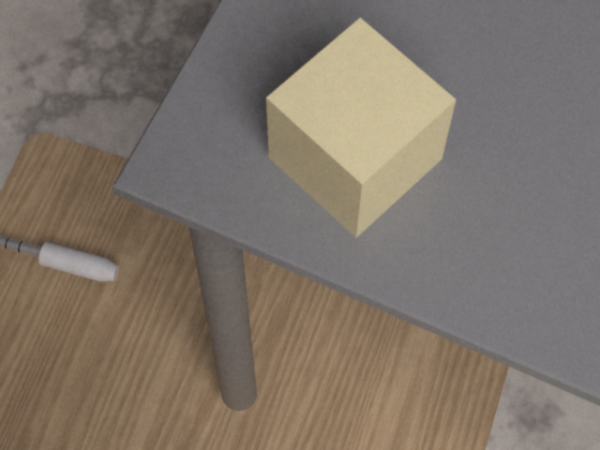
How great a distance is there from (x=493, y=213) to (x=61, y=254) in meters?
0.331

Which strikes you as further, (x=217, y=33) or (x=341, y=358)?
(x=341, y=358)

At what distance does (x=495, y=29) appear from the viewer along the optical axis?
431 millimetres

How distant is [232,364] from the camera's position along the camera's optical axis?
58.1 centimetres

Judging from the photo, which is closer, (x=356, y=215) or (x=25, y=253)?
(x=356, y=215)

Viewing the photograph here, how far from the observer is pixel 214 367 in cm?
66.5

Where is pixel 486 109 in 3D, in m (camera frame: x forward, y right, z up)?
(0.419, 0.061, 0.038)

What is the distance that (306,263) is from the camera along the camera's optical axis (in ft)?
1.302

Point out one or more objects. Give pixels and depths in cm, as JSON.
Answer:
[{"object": "block", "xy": [358, 126], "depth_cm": 37.2}]

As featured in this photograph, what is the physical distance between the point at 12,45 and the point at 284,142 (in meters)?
0.398

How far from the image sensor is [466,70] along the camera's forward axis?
16.72 inches

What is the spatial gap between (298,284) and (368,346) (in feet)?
0.167

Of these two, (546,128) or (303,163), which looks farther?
(546,128)

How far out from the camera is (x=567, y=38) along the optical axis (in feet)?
1.410

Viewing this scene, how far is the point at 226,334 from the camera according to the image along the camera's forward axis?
1.778ft

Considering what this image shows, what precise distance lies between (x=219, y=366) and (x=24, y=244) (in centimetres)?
15.3

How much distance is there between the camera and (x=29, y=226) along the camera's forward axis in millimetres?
697

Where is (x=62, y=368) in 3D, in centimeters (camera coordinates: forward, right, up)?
(66.5, -12.4, -7.5)
